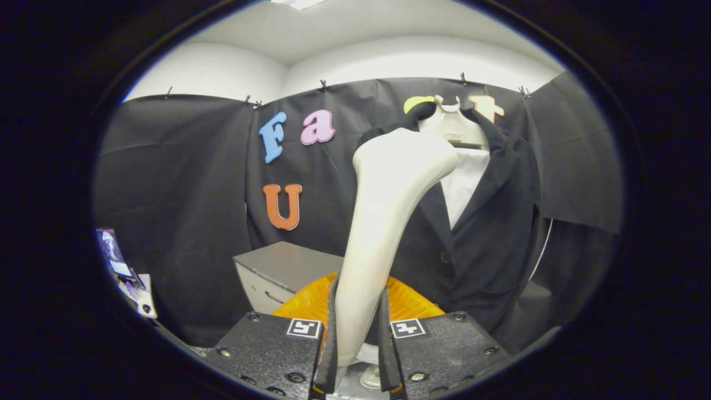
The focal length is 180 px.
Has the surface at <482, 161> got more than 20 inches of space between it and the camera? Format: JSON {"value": false}
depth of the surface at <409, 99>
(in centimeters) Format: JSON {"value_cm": 67.2}
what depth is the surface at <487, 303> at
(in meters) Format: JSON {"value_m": 0.220}
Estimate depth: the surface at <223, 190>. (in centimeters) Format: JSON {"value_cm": 83.2}
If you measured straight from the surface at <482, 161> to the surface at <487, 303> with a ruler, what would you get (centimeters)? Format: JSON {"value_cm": 31.1}
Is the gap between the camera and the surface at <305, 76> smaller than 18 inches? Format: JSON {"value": false}
